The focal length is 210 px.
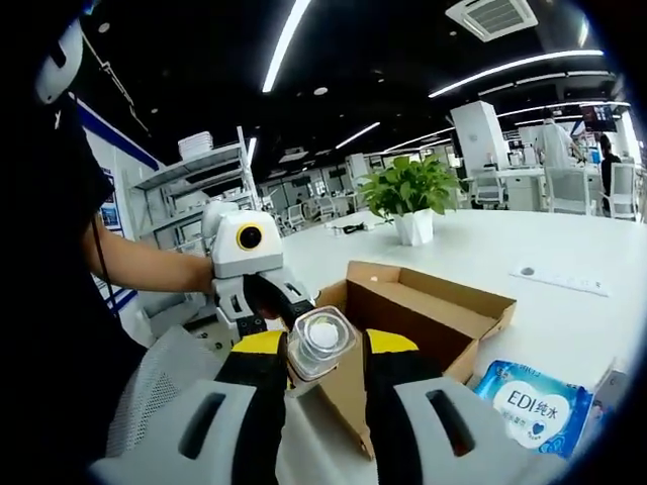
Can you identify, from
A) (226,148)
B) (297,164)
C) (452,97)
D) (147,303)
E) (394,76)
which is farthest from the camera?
(297,164)

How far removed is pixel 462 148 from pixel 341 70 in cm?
414.3

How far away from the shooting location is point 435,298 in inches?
14.78

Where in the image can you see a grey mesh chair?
(152,389)

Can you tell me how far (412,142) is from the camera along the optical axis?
18.806 ft

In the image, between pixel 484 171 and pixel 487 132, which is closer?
pixel 484 171

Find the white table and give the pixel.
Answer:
[566,323]

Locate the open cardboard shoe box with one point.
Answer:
[430, 313]

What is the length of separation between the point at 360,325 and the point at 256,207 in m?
2.067

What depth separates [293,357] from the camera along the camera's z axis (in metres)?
0.104

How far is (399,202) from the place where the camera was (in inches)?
27.41

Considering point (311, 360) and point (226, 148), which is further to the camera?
point (226, 148)

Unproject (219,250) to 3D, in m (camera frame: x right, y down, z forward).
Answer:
(-0.103, 0.011, 0.191)

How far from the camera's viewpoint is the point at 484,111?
3543 mm

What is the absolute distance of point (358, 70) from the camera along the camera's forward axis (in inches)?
99.33

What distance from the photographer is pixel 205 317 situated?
2256 millimetres

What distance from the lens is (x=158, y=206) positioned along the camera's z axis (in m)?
2.597

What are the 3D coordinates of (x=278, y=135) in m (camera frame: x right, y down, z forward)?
(-1.100, -2.466, 4.587)

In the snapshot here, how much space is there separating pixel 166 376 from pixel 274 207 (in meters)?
6.265

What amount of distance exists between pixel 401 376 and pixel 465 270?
1.707ft

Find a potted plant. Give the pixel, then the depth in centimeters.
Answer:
[409, 192], 63.5 centimeters
